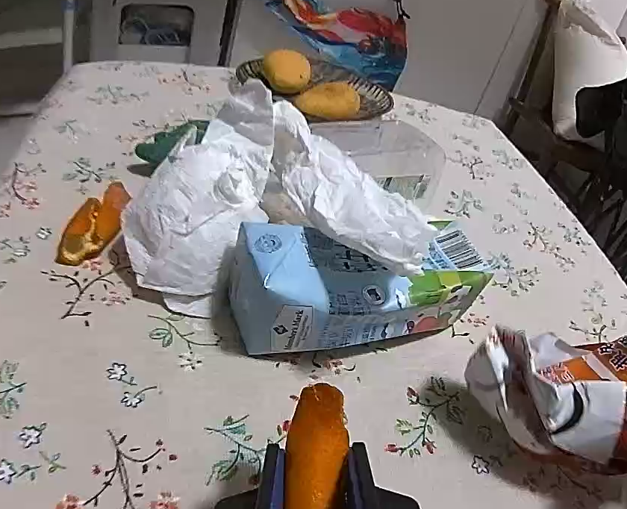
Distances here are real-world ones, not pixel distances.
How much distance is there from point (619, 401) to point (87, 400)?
0.734 feet

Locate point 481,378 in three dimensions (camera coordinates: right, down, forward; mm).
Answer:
(77, 54, 193)

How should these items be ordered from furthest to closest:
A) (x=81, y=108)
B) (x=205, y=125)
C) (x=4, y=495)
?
1. (x=81, y=108)
2. (x=205, y=125)
3. (x=4, y=495)

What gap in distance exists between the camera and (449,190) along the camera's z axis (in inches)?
14.72

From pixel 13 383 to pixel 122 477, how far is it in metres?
0.064

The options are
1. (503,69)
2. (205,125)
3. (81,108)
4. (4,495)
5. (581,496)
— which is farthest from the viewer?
(503,69)

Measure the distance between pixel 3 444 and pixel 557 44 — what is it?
1533 millimetres

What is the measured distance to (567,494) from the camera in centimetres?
17.6

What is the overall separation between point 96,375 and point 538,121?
1.386 metres

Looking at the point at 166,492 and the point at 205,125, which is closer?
the point at 166,492

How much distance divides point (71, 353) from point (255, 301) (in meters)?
0.084

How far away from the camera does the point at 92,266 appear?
215mm

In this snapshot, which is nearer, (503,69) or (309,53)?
(309,53)

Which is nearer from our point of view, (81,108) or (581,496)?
(581,496)

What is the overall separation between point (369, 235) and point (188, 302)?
89 millimetres

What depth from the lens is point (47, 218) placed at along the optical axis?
0.231 metres

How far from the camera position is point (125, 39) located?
1077mm

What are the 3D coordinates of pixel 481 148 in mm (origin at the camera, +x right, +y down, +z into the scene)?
(180, -121, 469)

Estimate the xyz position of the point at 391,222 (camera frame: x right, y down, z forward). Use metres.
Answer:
(0.035, -0.015, 0.204)

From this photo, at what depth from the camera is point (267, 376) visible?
192mm

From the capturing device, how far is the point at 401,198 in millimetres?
223

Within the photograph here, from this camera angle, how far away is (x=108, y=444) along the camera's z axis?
0.148 m

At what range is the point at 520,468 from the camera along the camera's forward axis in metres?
0.184
